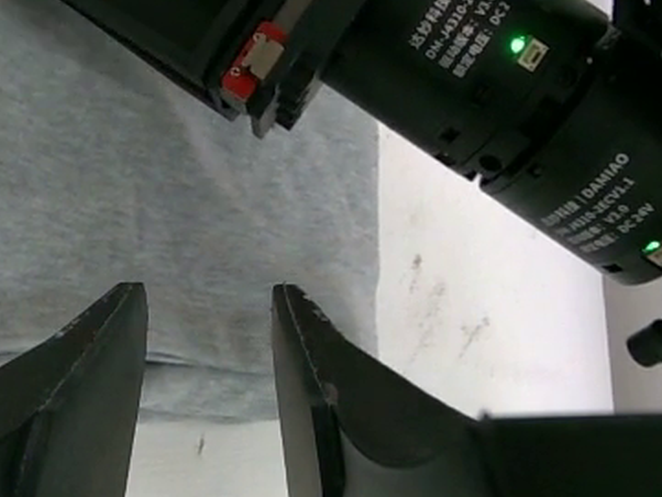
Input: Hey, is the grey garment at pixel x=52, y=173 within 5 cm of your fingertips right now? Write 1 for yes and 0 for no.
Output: 0
